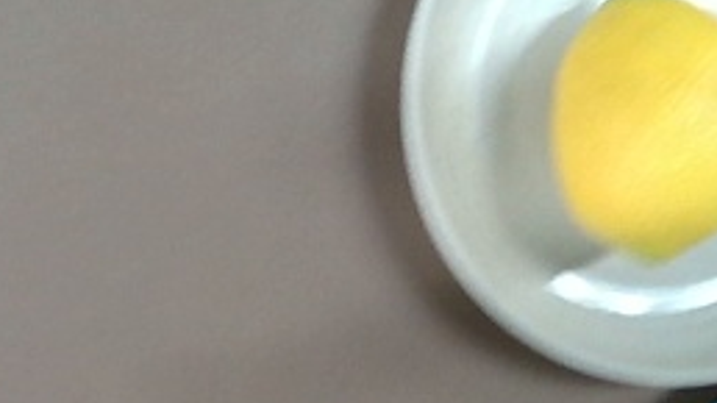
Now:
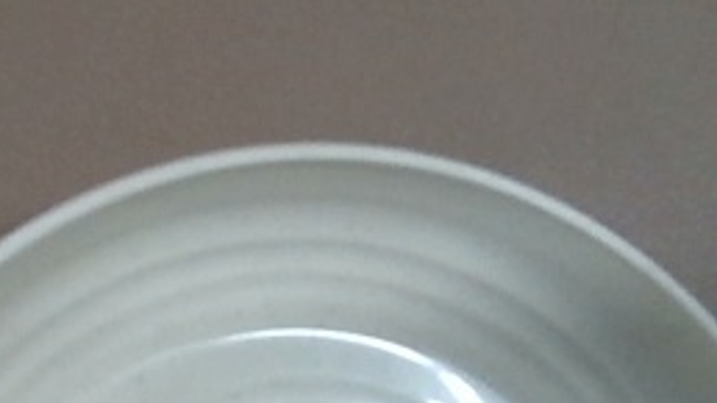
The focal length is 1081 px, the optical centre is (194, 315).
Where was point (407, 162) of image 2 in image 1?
out of view
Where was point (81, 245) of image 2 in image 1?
out of view
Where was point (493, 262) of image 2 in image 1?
out of view
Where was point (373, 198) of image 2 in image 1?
out of view
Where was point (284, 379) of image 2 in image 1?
out of view
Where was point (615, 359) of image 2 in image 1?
out of view
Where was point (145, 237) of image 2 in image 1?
out of view
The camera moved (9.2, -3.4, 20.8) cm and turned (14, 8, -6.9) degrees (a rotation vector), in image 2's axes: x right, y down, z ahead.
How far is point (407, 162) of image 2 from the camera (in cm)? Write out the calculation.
In image 1: out of view, so can't triangulate
Depth ≈ 18.4 cm
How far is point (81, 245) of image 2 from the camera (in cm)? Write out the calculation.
In image 1: out of view, so can't triangulate
Depth ≈ 17.6 cm
